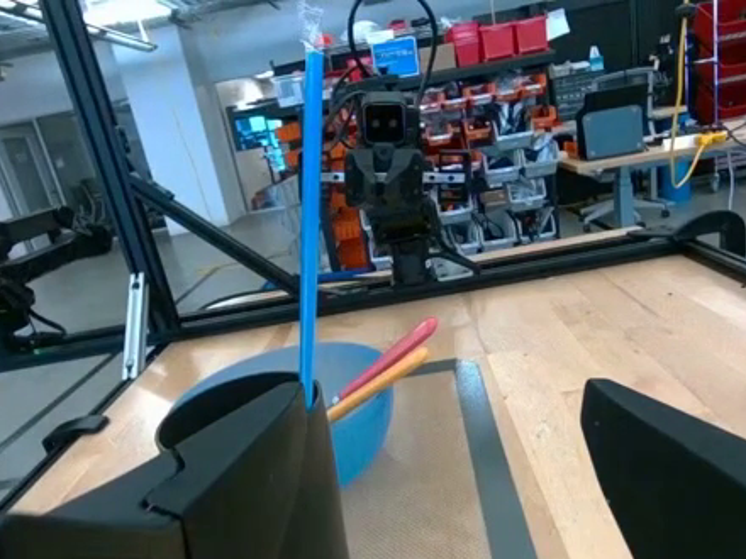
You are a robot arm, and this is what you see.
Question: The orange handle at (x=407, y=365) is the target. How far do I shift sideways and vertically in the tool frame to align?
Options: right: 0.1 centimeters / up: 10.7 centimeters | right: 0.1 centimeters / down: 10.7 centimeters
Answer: right: 0.1 centimeters / down: 10.7 centimeters

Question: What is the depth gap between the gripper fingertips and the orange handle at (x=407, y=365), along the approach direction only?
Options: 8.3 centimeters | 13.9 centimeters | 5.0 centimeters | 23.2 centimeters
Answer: 23.2 centimeters

